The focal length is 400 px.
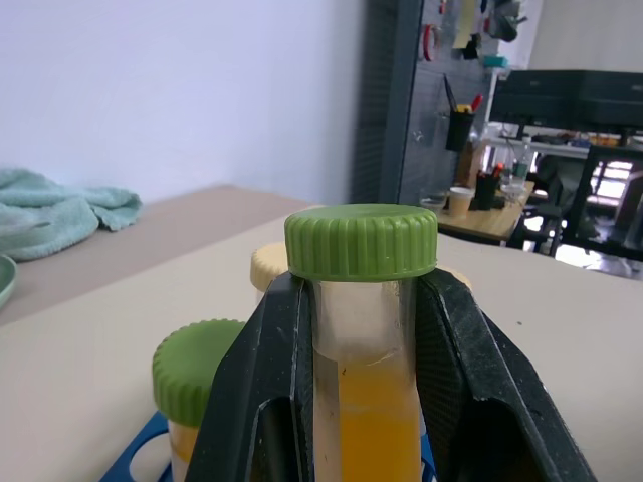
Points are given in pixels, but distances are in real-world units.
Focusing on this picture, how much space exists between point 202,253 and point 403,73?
0.772 m

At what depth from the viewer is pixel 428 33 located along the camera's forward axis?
98.6 cm

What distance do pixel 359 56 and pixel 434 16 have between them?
8.33 inches

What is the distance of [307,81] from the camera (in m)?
0.904

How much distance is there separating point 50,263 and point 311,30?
0.723 metres

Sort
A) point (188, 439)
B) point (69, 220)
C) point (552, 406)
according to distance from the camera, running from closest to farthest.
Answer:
point (552, 406), point (188, 439), point (69, 220)

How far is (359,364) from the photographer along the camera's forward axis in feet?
0.279

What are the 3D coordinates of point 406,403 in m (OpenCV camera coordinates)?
(0.019, 0.036, 0.088)

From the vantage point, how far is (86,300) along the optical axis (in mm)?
347

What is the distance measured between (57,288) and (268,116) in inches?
22.38

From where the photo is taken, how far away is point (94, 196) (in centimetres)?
50.6

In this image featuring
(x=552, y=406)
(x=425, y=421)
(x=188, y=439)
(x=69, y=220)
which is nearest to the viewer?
(x=552, y=406)

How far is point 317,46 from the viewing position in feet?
2.956

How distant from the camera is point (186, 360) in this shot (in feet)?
0.358

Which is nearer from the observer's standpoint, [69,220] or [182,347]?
[182,347]

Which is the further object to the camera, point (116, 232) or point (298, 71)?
point (298, 71)

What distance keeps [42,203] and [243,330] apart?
492mm

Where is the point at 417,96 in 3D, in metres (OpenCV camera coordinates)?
(0.252, -0.382, 1.027)

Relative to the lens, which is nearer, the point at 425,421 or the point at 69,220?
the point at 425,421

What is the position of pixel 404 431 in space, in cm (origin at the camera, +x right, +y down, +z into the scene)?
(1.9, 4.3, 9.0)

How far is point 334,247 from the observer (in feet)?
0.241

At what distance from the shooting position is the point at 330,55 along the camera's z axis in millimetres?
954

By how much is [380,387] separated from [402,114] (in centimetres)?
102.3
